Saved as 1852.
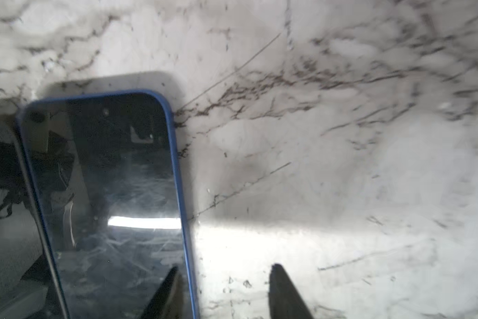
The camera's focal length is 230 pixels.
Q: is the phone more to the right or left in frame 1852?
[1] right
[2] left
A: 2
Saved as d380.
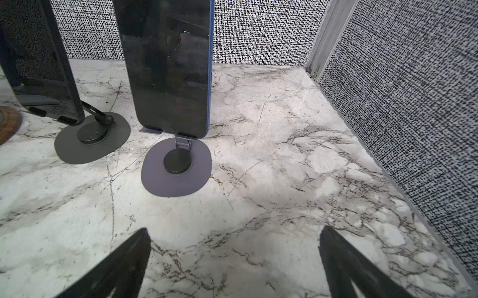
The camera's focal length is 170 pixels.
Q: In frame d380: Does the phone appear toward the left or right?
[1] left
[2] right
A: 1
